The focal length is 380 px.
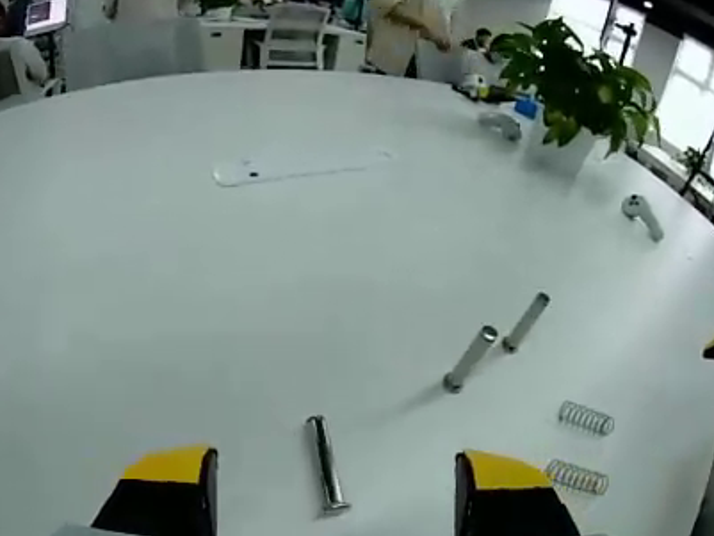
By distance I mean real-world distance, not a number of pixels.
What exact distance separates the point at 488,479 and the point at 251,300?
8.95 inches

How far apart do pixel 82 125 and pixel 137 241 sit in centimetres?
39.3

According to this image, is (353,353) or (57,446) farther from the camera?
(353,353)

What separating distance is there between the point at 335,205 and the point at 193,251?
167mm

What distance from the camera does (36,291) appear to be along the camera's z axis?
228mm

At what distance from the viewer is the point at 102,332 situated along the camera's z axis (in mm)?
221

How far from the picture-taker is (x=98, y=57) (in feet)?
2.41

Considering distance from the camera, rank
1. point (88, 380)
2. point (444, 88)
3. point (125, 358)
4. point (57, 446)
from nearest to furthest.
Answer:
point (57, 446)
point (88, 380)
point (125, 358)
point (444, 88)

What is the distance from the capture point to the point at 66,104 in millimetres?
566

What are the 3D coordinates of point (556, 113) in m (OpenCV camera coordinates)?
(0.398, -0.309, 0.628)

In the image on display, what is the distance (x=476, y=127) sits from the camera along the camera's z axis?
2.794 feet

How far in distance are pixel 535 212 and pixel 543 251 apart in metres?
0.12

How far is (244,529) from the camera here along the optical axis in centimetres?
15.3

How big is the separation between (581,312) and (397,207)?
0.800 ft

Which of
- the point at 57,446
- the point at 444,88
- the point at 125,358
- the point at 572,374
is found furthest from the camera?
the point at 444,88

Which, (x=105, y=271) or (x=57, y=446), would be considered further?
(x=105, y=271)

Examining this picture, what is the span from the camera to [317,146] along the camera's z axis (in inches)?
20.99

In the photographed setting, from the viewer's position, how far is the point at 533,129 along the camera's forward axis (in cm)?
72.8

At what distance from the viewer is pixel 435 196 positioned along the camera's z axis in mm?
483

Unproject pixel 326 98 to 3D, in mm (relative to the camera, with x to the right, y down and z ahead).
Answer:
(-63, -368, 760)

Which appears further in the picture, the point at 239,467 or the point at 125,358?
the point at 125,358

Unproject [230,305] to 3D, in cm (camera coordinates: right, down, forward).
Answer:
(-9.4, 2.8, 27.0)

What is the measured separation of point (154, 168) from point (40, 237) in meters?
0.17
